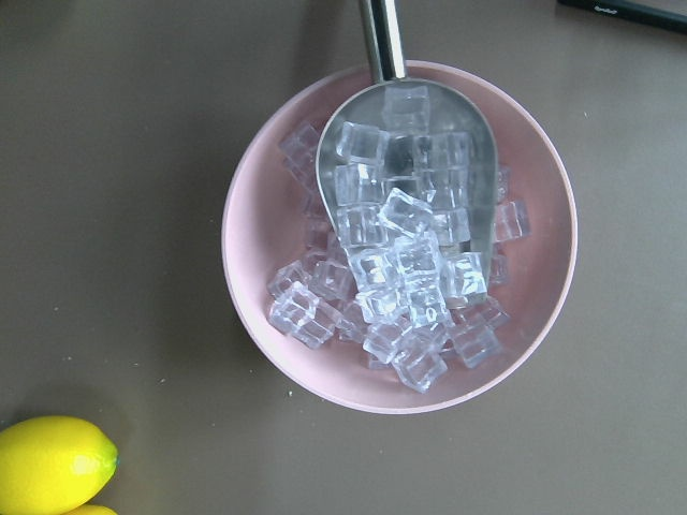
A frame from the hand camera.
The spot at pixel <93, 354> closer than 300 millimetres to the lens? No.
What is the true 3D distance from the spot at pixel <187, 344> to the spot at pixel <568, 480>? 316 millimetres.
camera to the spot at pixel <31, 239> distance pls 376 millimetres.
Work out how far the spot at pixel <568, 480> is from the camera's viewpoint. 390 millimetres.
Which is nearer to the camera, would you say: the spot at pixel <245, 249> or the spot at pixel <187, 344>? The spot at pixel <245, 249>.
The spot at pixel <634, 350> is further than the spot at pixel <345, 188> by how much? 95 millimetres.
